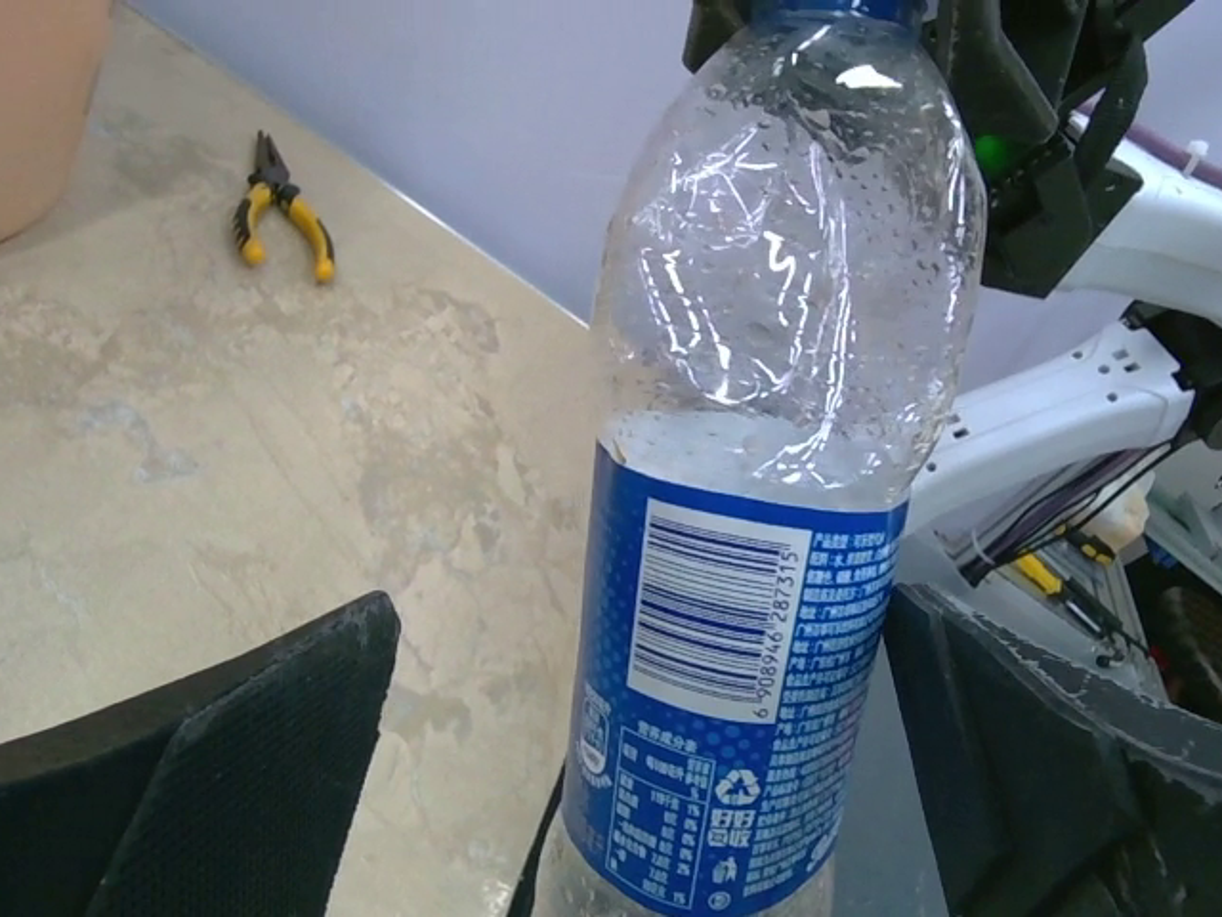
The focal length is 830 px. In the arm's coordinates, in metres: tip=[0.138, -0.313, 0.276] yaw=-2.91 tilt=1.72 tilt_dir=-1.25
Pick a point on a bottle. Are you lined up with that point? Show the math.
Bottle: pixel (795, 234)
Going straight down, the gripper lands at: (655, 598)
Gap right in the picture ≈ -0.016 m, after correcting for the viewing angle (in raw pixels, the point is right of the landing spot)
Gap up in the picture ≈ 0.010 m
Picture right, in the arm's axes = (cos(yaw), sin(yaw)) = (cos(-2.91), sin(-2.91)) = (-0.973, -0.230)
Picture up, in the arm's axes = (-sin(yaw), cos(yaw)) = (0.230, -0.973)
Move = gap right × picture right + gap up × picture up = -0.016 × (-0.973, -0.230) + 0.010 × (0.230, -0.973) = (0.018, -0.006) m
New position = tip + move = (0.138, -0.313) + (0.018, -0.006) = (0.156, -0.319) m
Length of the move = √(0.018² + (-0.006)²) = 0.019 m
Lined up (within 0.02 m)? 0.019 < 0.02, so yes
